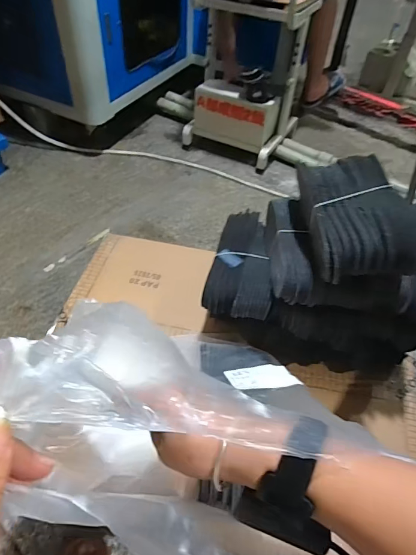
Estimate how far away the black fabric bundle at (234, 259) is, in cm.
57.6
